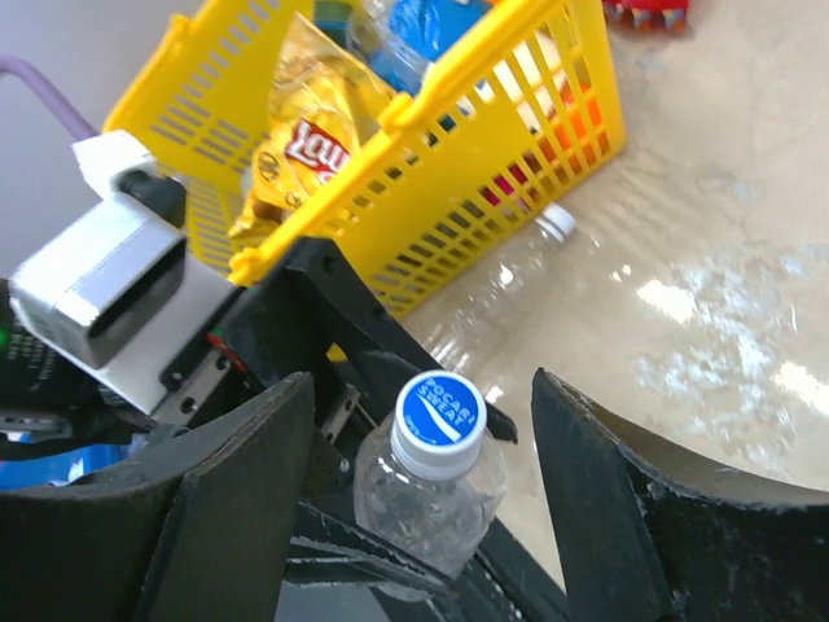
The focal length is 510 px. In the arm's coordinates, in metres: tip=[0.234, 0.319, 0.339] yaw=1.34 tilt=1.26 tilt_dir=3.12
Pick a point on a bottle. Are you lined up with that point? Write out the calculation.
Bottle: pixel (430, 472)
Where the gripper would land if lowered straight down: (456, 391)
Error right in the picture ≈ -0.014 m
Error up in the picture ≈ -0.025 m
Picture right, in the arm's axes = (cos(yaw), sin(yaw)) = (cos(1.34), sin(1.34)) = (0.229, 0.973)
Picture up, in the arm's axes = (-sin(yaw), cos(yaw)) = (-0.973, 0.229)
Move = error right × picture right + error up × picture up = -0.014 × (0.229, 0.973) + (-0.025) × (-0.973, 0.229) = (0.021, -0.019) m
Target = tip + move = (0.234, 0.319) + (0.021, -0.019) = (0.255, 0.300) m
Distance to move = √(0.021² + (-0.019)²) = 0.028 m
Lined up (within 0.02 m)? 0.028 ≥ 0.02, so no
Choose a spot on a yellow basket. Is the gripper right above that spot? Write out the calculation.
Yellow basket: pixel (456, 171)
Where the gripper would land if lowered straight down: (456, 391)
Error right in the picture ≈ -0.079 m
Error up in the picture ≈ 0.195 m
Picture right, in the arm's axes = (cos(yaw), sin(yaw)) = (cos(1.34), sin(1.34)) = (0.229, 0.973)
Picture up, in the arm's axes = (-sin(yaw), cos(yaw)) = (-0.973, 0.229)
Move = error right × picture right + error up × picture up = -0.079 × (0.229, 0.973) + 0.195 × (-0.973, 0.229) = (-0.208, -0.032) m
Target = tip + move = (0.234, 0.319) + (-0.208, -0.032) = (0.026, 0.287) m
Distance to move = √((-0.208)² + (-0.032)²) = 0.210 m
Lined up (within 0.02 m)? 0.210 ≥ 0.02, so no
